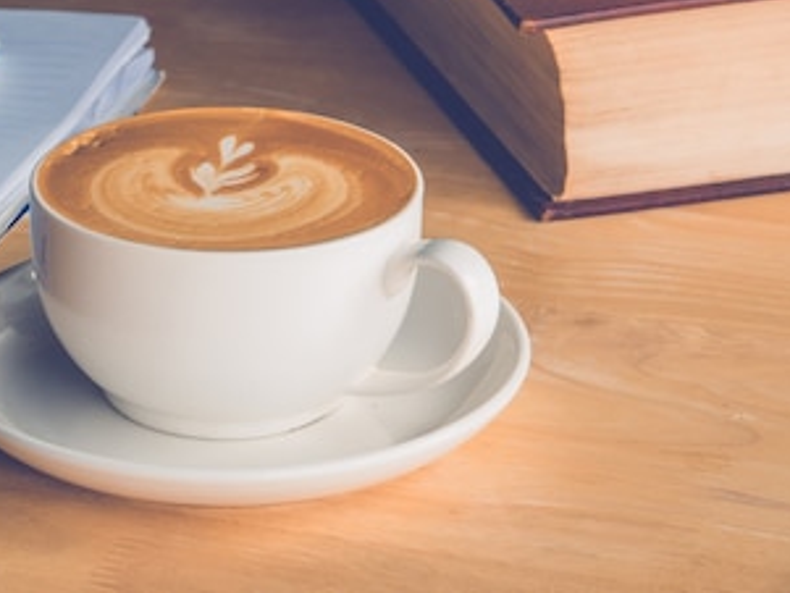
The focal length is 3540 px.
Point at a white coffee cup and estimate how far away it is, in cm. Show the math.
Location: (242, 266)
Edge pixels: (32, 240), (499, 297)
Apparent size = √((499 - 32)² + (297 - 240)²) = 470 px
Actual size ≈ 11.3 cm
Distance = focal length × actual size / apparent size = 3540 × 11.3 / 470 = 85.1 cm
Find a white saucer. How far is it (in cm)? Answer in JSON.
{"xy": [190, 470], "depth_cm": 82.9}
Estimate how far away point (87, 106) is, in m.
1.015
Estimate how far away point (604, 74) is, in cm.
95.2
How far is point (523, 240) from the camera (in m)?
0.962
